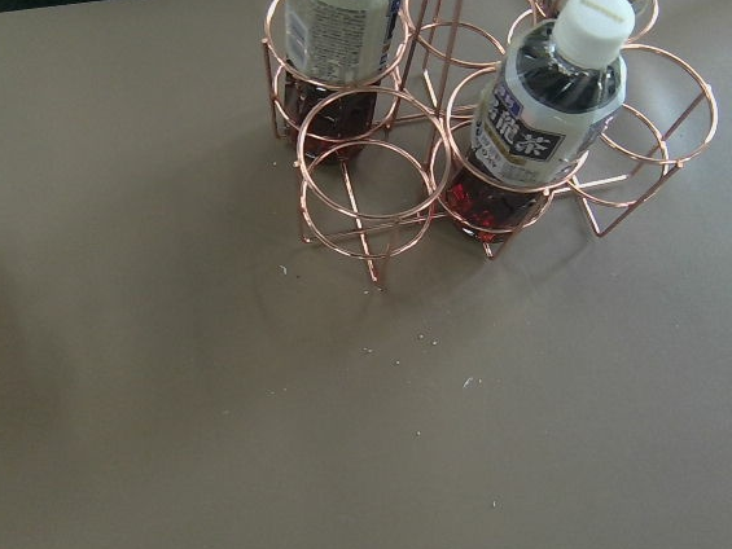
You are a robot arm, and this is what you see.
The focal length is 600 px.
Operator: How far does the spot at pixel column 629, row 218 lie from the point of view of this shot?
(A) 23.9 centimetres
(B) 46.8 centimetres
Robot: B
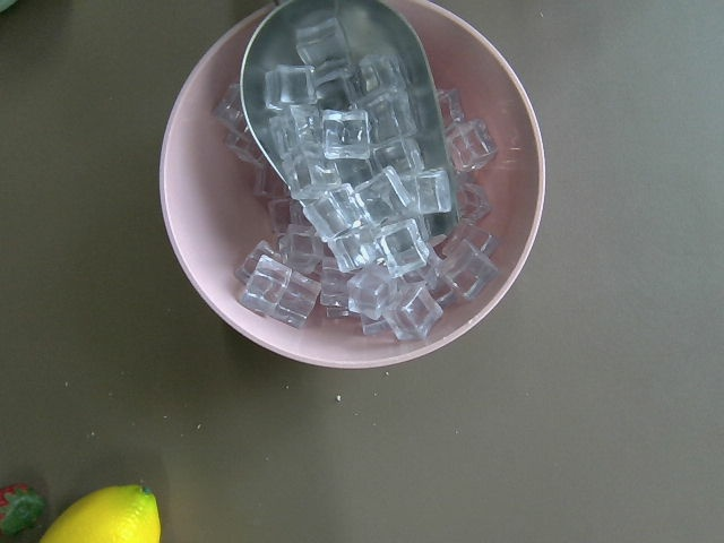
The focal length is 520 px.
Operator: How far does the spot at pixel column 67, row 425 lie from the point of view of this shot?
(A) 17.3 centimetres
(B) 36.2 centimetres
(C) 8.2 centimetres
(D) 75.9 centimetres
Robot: B
